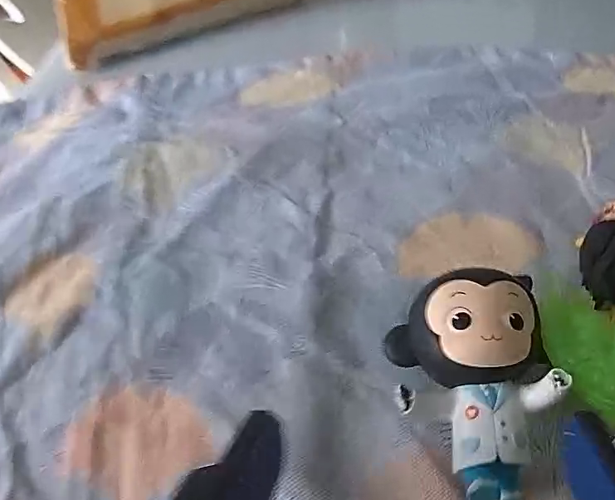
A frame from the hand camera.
Report the depth value at pixel (x=235, y=56). 32.1 cm
At what distance from the camera does pixel (x=67, y=84) appear? 32.6 cm
Of the two, pixel (x=529, y=55) and pixel (x=427, y=131), which is closest to the camera? Pixel (x=427, y=131)
